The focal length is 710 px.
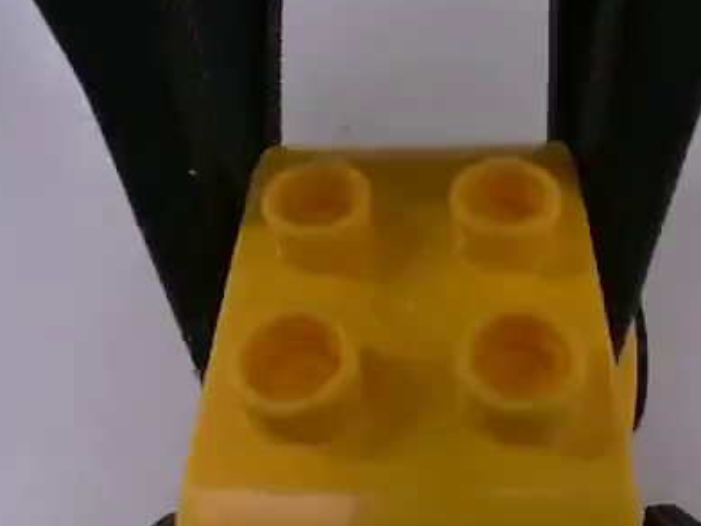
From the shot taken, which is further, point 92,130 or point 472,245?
point 92,130

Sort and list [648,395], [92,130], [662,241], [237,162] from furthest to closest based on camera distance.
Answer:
1. [92,130]
2. [662,241]
3. [648,395]
4. [237,162]

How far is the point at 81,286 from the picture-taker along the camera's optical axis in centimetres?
14.5

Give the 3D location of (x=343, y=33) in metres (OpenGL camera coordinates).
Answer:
(-0.002, 0.062, -0.194)

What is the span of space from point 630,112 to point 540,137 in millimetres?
100

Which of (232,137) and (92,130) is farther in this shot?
(92,130)

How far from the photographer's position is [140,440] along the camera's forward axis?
121 millimetres

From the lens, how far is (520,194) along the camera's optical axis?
6.8 centimetres

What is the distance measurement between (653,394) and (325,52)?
0.400 feet

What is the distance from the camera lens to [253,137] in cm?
9.1

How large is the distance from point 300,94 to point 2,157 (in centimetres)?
7.1

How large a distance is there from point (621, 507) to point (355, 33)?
164 millimetres

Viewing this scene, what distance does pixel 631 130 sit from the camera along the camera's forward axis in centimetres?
6.3

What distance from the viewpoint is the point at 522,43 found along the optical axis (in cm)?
18.3

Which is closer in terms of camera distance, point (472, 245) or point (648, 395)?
point (472, 245)

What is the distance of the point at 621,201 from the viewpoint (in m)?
0.067

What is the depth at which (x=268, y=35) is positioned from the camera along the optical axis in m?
0.097

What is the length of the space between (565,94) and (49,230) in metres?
0.114

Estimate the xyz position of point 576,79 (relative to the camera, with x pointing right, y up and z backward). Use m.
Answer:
(0.028, 0.023, -0.086)

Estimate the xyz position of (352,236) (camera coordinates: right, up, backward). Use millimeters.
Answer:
(0, 2, -66)

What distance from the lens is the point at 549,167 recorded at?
0.072 m

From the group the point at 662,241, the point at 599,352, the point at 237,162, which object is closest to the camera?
the point at 599,352
